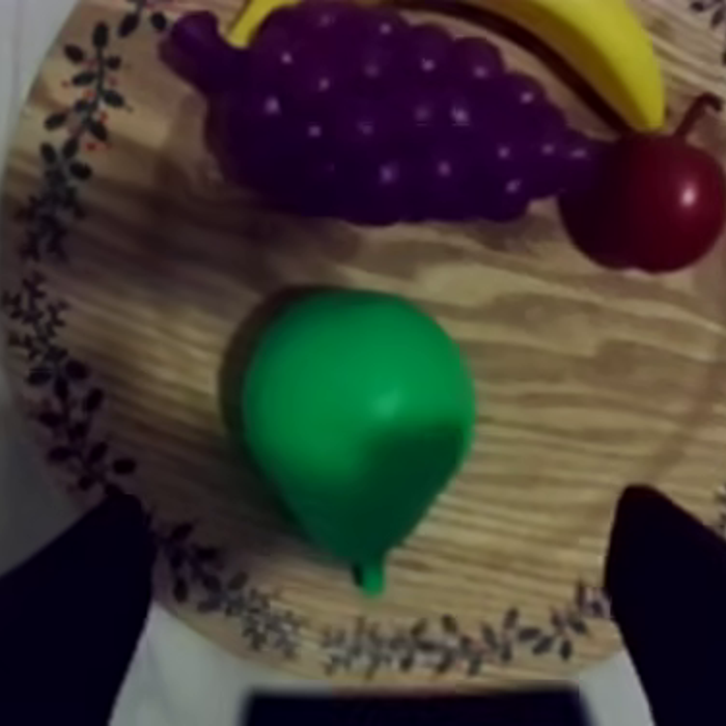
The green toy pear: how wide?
6.6 cm.
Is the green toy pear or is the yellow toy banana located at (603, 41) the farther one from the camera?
The yellow toy banana.
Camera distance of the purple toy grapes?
20.0 cm.
